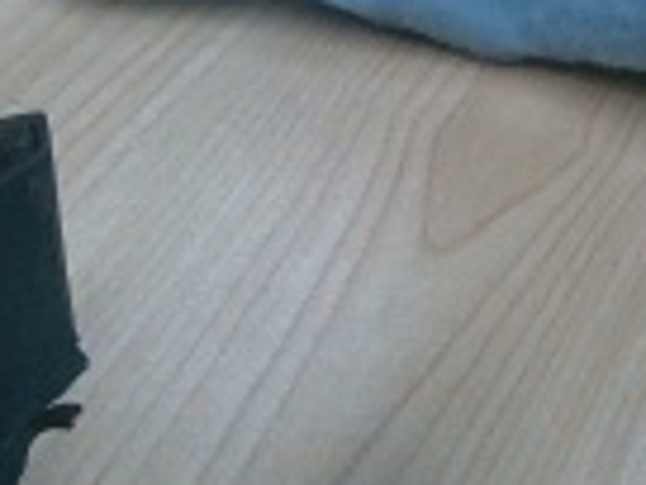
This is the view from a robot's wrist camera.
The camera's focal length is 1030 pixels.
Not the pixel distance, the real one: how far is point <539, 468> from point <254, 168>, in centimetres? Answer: roughly 6.4 cm
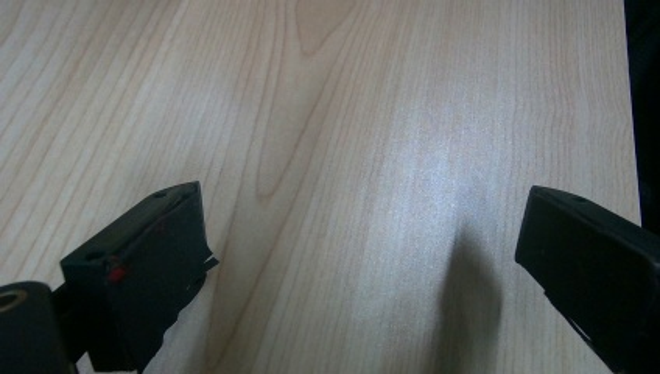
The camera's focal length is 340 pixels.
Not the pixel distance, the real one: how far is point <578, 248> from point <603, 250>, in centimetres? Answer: roughly 0.6 cm
